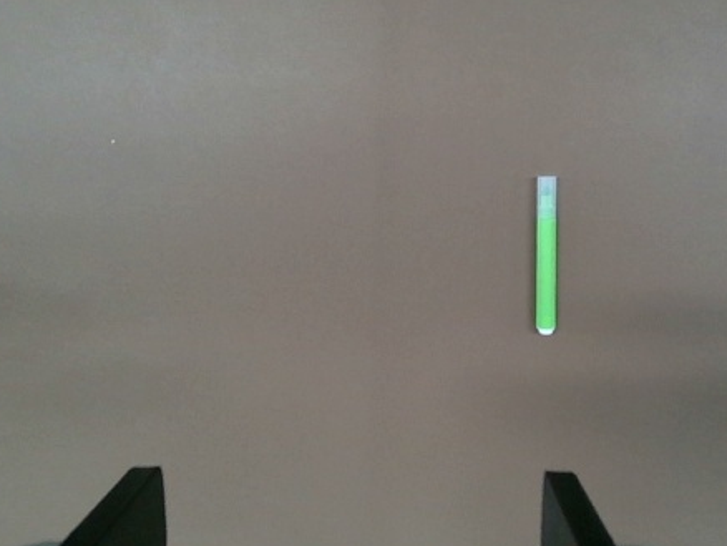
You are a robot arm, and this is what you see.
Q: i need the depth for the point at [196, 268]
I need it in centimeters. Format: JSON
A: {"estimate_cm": 56.7}
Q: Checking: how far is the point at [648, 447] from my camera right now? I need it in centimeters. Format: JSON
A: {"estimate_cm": 55.3}
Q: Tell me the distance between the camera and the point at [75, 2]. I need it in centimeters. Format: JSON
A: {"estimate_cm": 53.8}
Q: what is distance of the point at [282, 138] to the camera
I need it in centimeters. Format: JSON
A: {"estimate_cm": 53.9}
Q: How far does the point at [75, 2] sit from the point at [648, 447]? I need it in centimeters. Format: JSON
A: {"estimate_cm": 61.8}
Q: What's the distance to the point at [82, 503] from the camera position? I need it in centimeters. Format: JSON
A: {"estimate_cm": 61.9}
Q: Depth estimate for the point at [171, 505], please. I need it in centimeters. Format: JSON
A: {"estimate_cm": 61.0}
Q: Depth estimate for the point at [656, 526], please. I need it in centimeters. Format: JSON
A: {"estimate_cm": 56.5}
